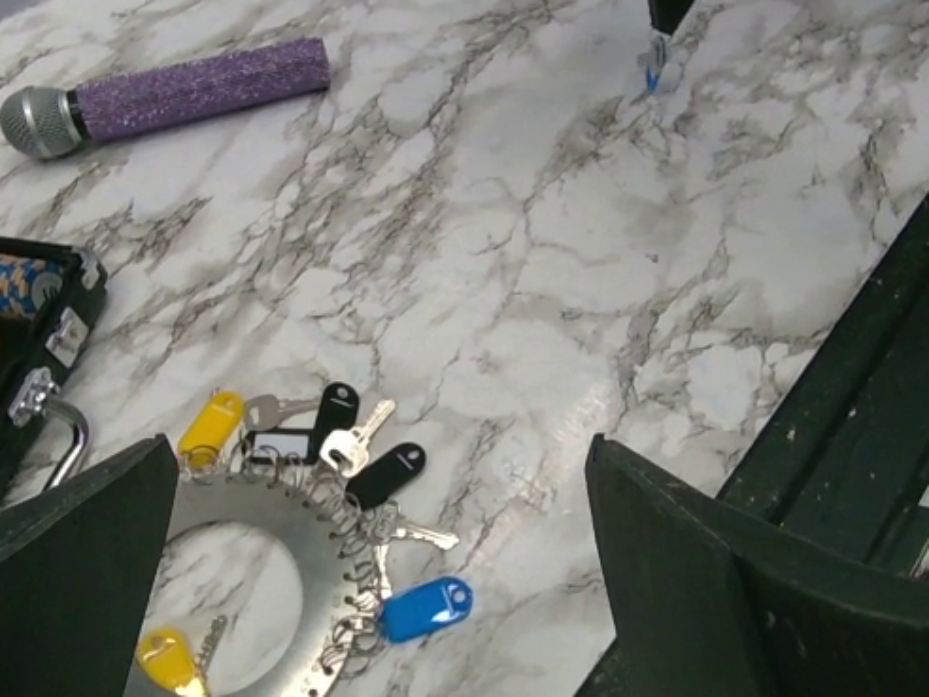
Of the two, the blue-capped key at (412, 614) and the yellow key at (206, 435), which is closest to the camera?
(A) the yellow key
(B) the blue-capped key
B
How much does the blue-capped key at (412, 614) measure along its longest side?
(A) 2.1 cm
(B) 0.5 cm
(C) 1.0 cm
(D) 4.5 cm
D
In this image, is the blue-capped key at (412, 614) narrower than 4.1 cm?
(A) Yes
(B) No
A
